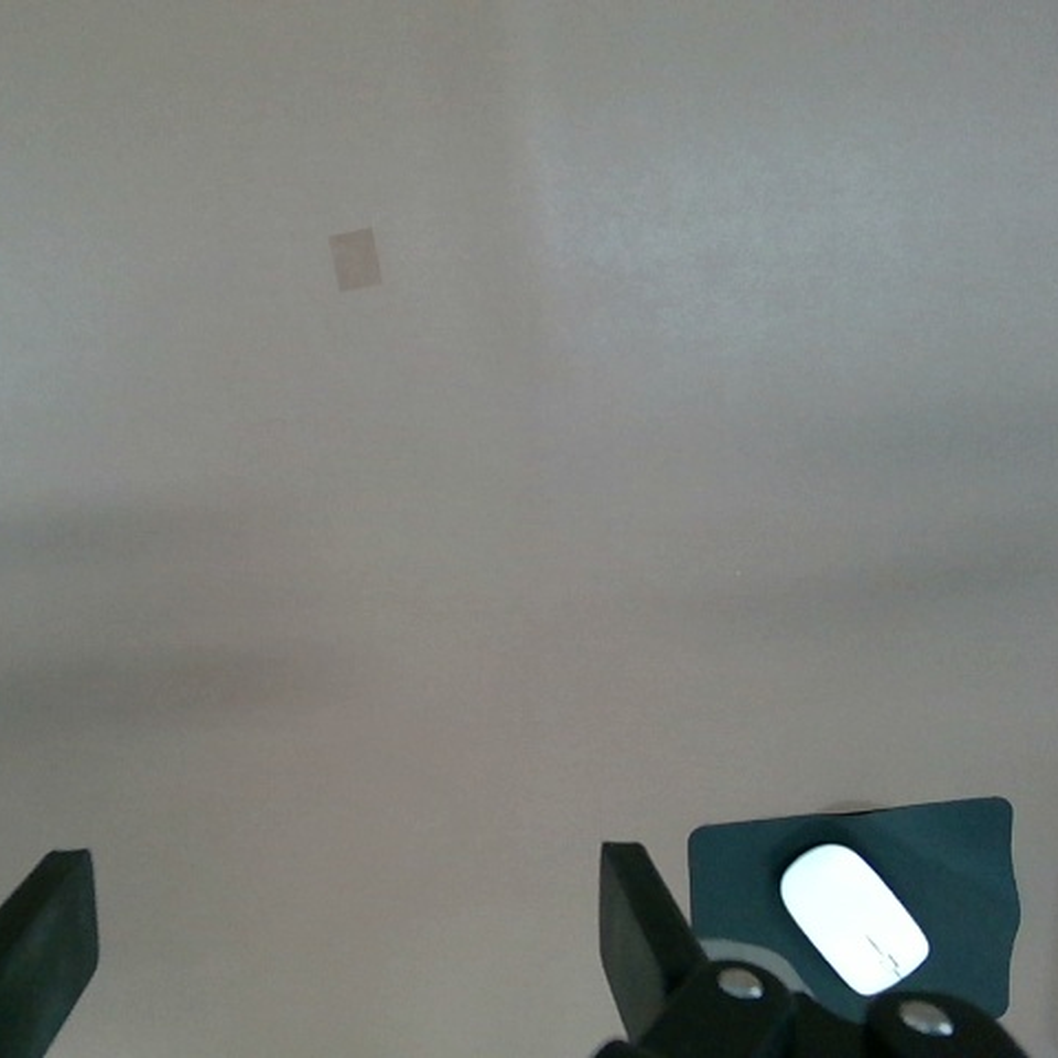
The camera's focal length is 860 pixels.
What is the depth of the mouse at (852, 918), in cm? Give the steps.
Real size ≈ 10.0 cm
Edge pixels: (802, 856), (902, 979)
Size in pixels = sqrt((902 - 802)^2 + (979 - 856)^2) = 159 px
Depth = focal length * real size / size in pixels = 860 * 10.0 / 159 = 54.1 cm
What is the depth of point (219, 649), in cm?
49.8
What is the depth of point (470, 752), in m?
0.514
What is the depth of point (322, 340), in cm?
46.6
